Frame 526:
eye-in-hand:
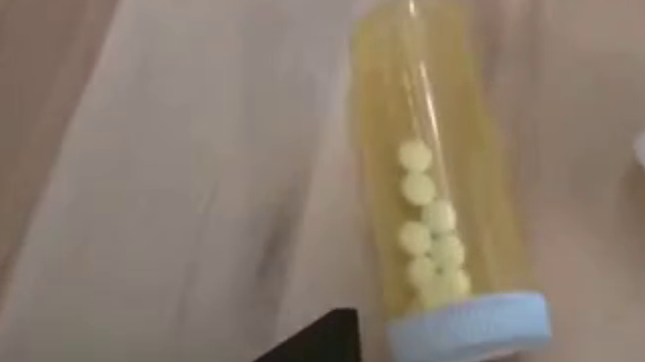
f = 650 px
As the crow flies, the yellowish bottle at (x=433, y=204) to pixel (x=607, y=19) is 69 millimetres.
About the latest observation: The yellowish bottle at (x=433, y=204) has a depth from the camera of 109 millimetres.
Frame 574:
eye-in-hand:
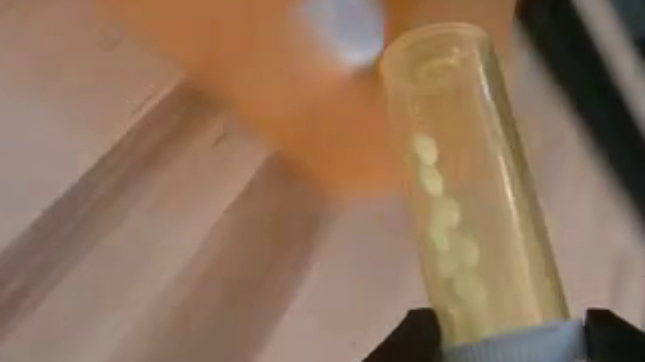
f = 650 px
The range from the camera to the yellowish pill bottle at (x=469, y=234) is 103 millimetres.
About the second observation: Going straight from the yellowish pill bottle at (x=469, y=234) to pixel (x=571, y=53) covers 430 millimetres.
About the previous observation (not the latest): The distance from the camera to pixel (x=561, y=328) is 115 millimetres.
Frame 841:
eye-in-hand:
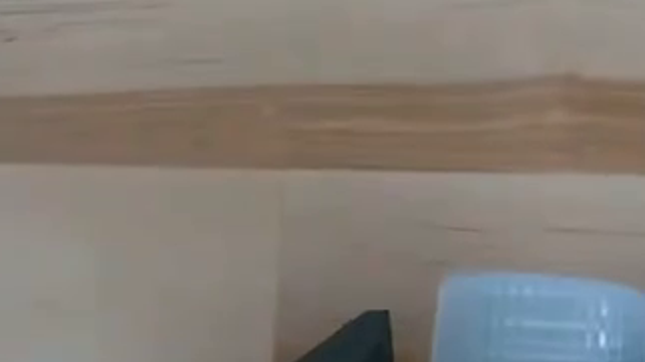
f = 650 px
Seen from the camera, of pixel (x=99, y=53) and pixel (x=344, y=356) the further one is pixel (x=99, y=53).
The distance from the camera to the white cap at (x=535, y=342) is 88 millimetres.
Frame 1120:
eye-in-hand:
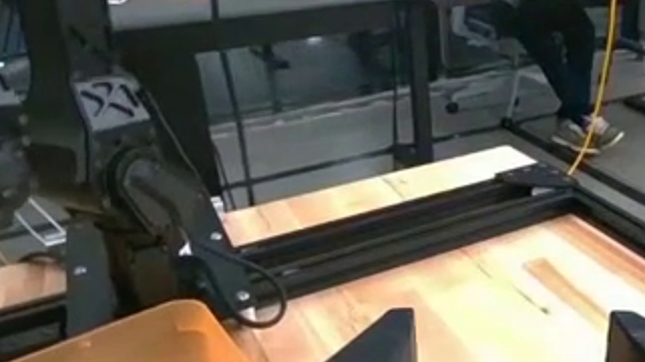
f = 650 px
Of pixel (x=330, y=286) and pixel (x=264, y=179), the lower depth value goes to pixel (x=330, y=286).
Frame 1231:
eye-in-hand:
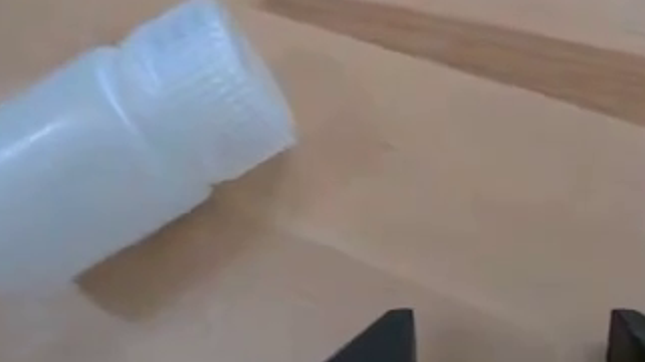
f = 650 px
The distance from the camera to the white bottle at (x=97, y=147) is 117 millimetres.
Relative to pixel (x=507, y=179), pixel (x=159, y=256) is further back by 22 millimetres.
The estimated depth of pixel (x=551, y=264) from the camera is 113 millimetres.
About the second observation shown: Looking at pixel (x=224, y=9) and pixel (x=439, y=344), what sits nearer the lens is pixel (x=439, y=344).
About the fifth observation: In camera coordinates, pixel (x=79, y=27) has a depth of 176 millimetres.
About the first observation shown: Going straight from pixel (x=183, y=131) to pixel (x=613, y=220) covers 86 millimetres.
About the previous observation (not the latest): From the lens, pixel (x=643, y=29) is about 3996 millimetres away.
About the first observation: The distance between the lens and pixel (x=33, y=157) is 128 millimetres.
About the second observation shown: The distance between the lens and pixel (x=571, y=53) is 483 millimetres.
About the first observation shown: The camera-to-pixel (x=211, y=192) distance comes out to 125 millimetres.
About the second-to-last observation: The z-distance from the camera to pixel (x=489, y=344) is 429 millimetres.
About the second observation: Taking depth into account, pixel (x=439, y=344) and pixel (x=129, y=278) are 159 millimetres apart.
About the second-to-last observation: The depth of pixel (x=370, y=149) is 3080 millimetres.
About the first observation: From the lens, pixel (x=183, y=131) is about 130 millimetres away.
